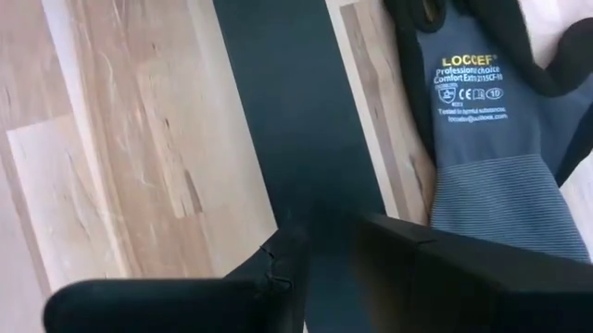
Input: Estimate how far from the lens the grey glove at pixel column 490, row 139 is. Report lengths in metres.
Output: The camera is separated from the grey glove at pixel column 490, row 139 by 0.174 metres.
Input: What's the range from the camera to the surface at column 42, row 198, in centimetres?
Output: The estimated depth of the surface at column 42, row 198 from the camera is 18.5 centimetres.
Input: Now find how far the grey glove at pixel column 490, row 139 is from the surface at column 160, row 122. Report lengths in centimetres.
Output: The 3D distance between the surface at column 160, row 122 and the grey glove at pixel column 490, row 139 comes to 19.8 centimetres.
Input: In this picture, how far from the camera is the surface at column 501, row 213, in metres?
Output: The camera is separated from the surface at column 501, row 213 by 0.167 metres.
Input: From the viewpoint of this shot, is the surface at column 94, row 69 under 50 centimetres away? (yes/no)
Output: Yes.
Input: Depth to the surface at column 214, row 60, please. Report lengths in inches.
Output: From the lens, the surface at column 214, row 60 is about 7.3 inches away.
